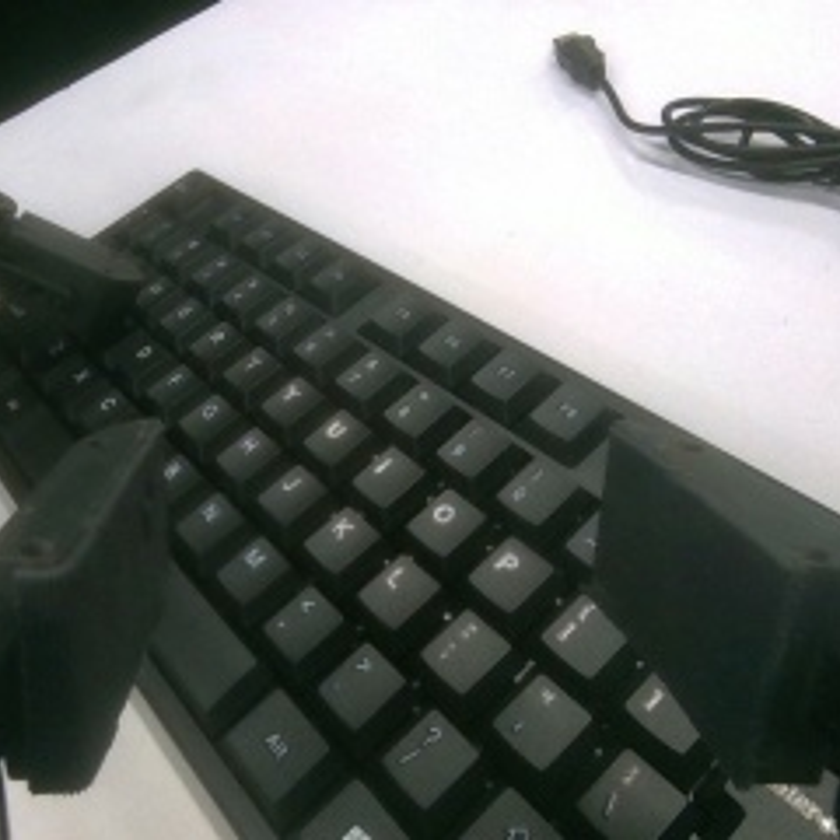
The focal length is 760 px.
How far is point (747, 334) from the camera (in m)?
0.21
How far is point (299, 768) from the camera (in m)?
0.14
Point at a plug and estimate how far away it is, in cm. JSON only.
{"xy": [579, 57], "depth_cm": 31.6}
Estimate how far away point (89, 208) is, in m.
0.34
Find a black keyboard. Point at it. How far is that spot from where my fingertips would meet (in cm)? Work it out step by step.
Where the fingertips would meet: pixel (373, 464), depth ≈ 11.2 cm
Black keyboard: pixel (400, 687), depth ≈ 14.8 cm
Ahead = object depth − fingertip depth = 14.8 − 11.2 = 3.6 cm
Right of the fingertips ≈ 0.8 cm
Down from the fingertips ≈ 4.5 cm
Straight-line distance = √(ahead² + right² + down²) = √(3.6² + 0.8² + 4.5²) = 5.8 cm
